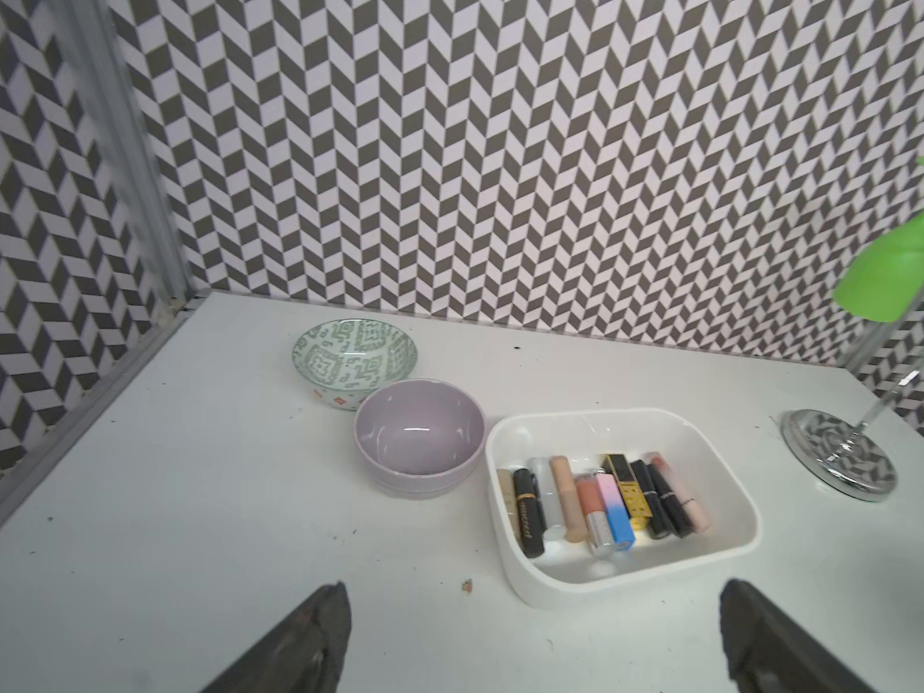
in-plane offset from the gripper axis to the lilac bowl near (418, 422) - left: 10cm, down: 15cm
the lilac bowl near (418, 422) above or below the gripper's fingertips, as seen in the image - above
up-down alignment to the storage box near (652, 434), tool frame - down: 17cm
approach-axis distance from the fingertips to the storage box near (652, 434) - 31cm
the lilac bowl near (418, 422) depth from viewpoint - 42cm
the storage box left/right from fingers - right: 16cm
